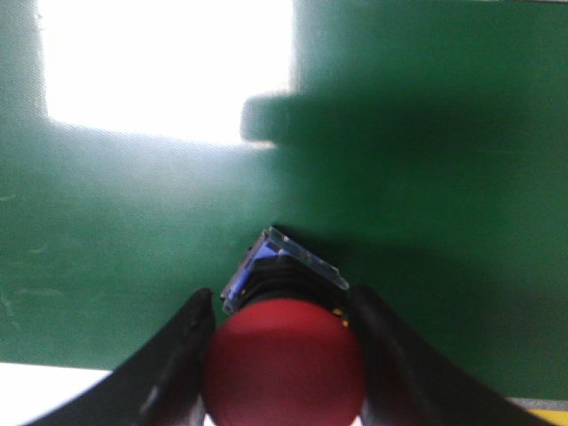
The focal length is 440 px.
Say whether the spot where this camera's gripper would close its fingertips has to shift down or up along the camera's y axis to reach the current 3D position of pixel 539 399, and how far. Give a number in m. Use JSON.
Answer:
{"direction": "down", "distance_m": 0.048}

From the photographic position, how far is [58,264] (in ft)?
0.573

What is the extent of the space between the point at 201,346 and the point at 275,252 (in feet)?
0.213

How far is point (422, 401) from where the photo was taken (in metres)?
0.067

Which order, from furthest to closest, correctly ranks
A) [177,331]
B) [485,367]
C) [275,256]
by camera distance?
[485,367], [275,256], [177,331]

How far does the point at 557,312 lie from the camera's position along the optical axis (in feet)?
0.564

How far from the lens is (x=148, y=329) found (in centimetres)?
17.8

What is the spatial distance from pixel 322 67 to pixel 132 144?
0.076 meters

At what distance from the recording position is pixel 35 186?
0.556ft

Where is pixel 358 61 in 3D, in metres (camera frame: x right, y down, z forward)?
(0.028, -0.051, 0.157)

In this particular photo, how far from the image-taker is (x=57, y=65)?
0.528ft

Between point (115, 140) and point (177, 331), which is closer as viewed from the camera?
point (177, 331)

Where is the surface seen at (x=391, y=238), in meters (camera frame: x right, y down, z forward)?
(0.043, 0.014, 0.169)

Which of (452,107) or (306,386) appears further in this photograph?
(452,107)

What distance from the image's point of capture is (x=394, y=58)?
15.7 centimetres

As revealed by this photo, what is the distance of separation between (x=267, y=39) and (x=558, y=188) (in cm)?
12.0

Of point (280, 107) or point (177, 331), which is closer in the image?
point (177, 331)

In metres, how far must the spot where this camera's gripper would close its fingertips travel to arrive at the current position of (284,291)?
0.008

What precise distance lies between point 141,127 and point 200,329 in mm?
96

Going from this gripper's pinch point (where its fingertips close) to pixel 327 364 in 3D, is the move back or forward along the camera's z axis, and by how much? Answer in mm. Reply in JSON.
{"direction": "back", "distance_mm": 22}

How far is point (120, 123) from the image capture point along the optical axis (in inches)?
6.46

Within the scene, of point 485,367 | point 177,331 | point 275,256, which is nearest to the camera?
point 177,331

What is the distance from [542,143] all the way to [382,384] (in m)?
0.120

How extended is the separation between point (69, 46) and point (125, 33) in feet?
0.069

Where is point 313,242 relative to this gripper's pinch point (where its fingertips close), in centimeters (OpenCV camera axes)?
(1.0, -1.6, 5.3)

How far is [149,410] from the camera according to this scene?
65 mm

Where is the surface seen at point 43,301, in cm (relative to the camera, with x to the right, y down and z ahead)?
(-9.6, 4.0, 17.8)
